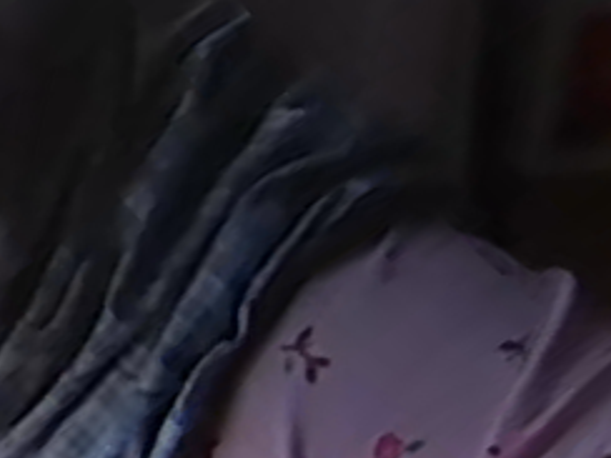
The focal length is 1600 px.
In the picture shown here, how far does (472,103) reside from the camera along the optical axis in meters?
1.123

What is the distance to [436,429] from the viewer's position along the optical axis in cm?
28.5

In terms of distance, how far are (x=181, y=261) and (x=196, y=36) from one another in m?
0.050

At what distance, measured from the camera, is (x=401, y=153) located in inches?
46.08

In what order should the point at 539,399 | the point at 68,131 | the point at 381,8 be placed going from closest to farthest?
1. the point at 539,399
2. the point at 68,131
3. the point at 381,8

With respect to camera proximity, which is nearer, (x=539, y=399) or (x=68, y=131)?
(x=539, y=399)

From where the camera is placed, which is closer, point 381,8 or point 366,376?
point 366,376

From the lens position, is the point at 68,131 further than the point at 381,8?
No

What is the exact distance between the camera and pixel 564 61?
1.081 metres

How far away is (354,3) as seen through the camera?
110.4cm

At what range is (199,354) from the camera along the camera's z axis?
30.5 centimetres

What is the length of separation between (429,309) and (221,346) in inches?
1.55

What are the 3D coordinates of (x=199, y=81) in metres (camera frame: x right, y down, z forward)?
(-0.021, -0.029, 0.312)

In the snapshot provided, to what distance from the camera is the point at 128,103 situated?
0.313m

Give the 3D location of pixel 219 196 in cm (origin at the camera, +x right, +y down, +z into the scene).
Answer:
(-1.7, -0.6, 31.0)

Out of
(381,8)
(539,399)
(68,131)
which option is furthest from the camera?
(381,8)

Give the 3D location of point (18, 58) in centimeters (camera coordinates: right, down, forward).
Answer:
(-5.5, -3.3, 30.2)

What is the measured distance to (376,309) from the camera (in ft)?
0.973

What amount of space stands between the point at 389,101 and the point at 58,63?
0.836m

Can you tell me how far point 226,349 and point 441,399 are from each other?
42mm

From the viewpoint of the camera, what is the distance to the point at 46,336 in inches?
12.02

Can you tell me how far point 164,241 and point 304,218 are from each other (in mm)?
27

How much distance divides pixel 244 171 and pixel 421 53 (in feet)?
2.657
